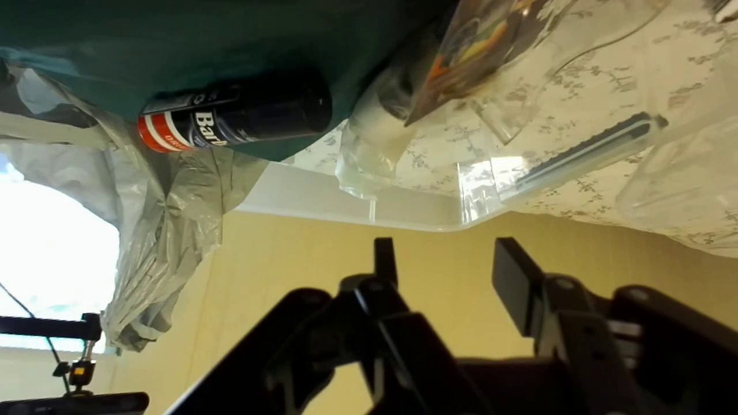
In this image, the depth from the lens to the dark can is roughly 0.240 m.
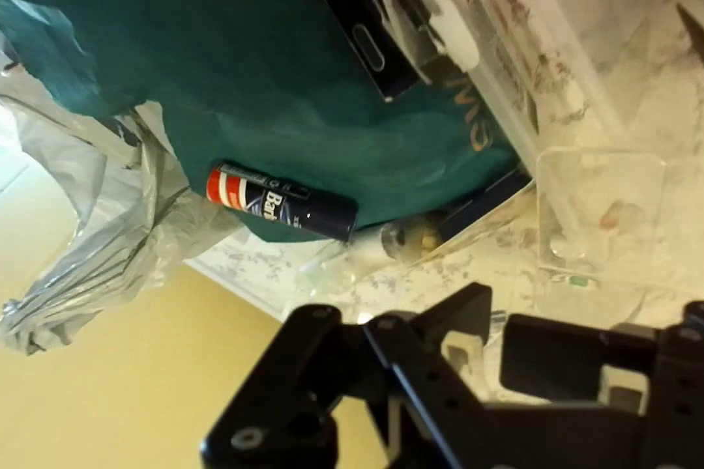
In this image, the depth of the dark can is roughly 0.396 m.
